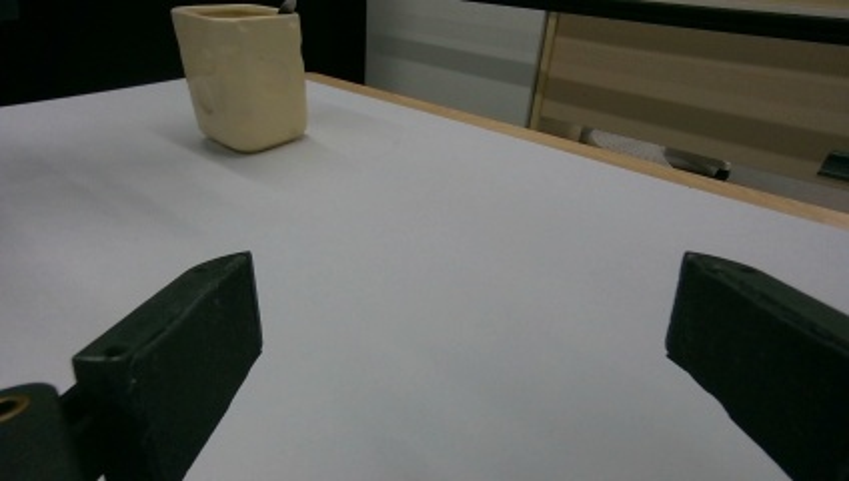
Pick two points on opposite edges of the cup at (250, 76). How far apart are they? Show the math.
Physical size ≈ 9.8 cm
Opposite edges: (187, 82), (303, 71)
Size in the image = √((303 - 187)² + (82 - 71)²) = 117 px
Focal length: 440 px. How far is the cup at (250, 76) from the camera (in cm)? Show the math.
Distance from the camera = focal length × physical size / size in the image = 440 × 9.8 / 117 = 36.9 cm
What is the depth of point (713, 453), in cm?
16.9
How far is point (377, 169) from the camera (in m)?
0.38
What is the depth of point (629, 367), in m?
0.20
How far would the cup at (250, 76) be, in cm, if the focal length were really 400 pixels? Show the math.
Distance from the camera = focal length × physical size / size in the image = 400 × 9.8 / 117 = 33.5 cm
